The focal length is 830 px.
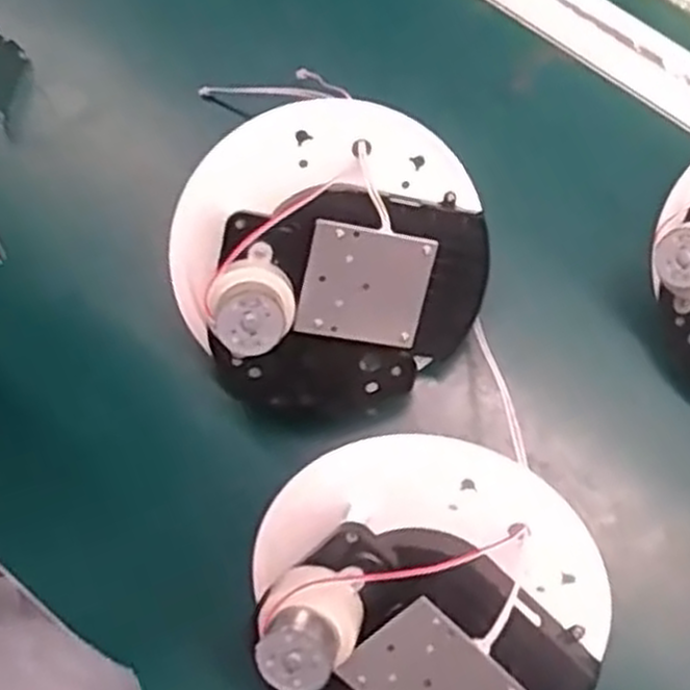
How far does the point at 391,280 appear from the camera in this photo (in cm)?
31.6

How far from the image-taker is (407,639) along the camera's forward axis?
0.28 metres

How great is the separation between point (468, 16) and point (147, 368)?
0.783 ft

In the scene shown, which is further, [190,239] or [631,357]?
[631,357]

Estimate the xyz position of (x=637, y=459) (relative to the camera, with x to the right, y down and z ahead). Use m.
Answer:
(0.128, 0.049, 0.357)

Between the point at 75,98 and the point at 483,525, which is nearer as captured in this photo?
the point at 483,525

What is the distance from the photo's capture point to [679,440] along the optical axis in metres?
0.35

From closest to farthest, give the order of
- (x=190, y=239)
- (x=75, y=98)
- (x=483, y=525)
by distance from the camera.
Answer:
(x=483, y=525) < (x=190, y=239) < (x=75, y=98)

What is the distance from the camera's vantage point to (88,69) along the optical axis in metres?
0.44

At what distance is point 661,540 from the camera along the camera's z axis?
1.140 feet

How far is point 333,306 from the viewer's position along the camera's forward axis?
0.32m

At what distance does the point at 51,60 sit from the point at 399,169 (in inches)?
8.51

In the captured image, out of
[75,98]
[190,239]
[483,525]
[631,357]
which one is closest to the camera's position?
[483,525]

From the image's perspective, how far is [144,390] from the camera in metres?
0.38

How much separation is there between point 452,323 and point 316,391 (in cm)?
6.3

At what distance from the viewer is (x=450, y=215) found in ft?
1.08

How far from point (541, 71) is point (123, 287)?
0.765ft

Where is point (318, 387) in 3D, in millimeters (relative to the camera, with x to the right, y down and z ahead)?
(-9, 16, 350)

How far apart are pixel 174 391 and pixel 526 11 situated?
0.862 ft

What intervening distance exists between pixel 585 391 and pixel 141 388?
0.20m

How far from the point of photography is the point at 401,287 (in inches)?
12.52

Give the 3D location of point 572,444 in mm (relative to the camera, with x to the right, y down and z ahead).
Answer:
(101, 43, 361)
